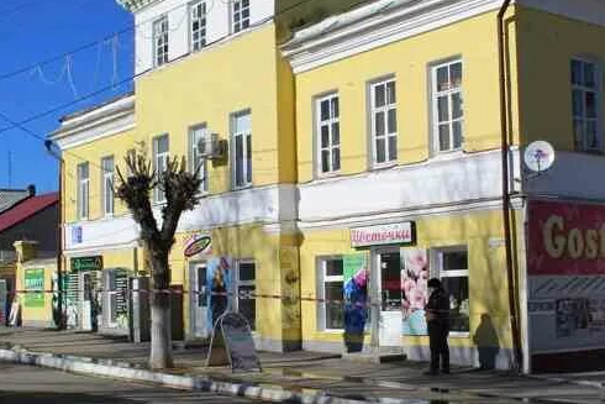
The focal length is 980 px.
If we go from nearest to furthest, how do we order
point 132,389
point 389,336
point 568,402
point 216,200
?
point 568,402, point 132,389, point 389,336, point 216,200

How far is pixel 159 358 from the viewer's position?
66.0 feet

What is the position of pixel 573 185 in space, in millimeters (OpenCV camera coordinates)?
(5388, -315, 19659)

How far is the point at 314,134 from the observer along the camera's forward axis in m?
23.8

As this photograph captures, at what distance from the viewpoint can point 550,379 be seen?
57.4 ft

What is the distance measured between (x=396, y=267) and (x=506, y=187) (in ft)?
12.1

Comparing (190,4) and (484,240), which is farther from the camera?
(190,4)

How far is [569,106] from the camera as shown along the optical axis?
19.9 m

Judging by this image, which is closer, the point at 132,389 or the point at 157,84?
the point at 132,389

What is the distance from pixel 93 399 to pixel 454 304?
25.6ft

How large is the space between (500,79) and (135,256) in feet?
50.4

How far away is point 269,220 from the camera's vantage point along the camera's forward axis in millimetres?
24106

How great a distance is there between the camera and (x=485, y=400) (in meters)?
15.0

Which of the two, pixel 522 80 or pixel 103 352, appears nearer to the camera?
pixel 522 80

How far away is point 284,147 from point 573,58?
23.8 ft

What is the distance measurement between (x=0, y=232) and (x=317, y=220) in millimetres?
25559

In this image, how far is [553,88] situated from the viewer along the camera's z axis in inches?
770

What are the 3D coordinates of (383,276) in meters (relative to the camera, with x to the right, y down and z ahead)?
(1.80, 1.65, 21.84)

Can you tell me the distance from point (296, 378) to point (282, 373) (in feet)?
3.47

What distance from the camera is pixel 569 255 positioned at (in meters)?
19.3

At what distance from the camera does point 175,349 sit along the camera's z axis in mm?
25253

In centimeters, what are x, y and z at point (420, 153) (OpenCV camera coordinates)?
(248, -101, 2082)

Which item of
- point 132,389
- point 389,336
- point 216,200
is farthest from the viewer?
point 216,200
